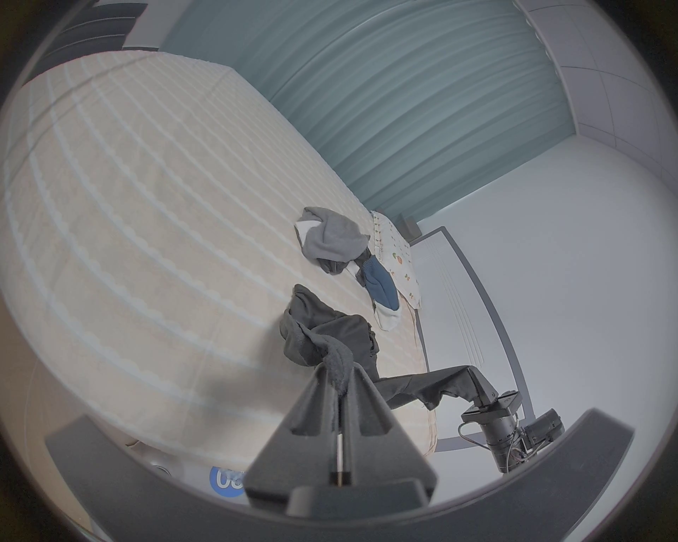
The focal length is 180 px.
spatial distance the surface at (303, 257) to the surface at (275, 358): 27 centimeters
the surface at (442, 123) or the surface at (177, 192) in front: the surface at (177, 192)
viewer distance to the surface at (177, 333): 19 centimeters
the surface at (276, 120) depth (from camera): 82 centimeters
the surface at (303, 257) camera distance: 49 centimeters
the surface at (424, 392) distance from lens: 24 centimeters
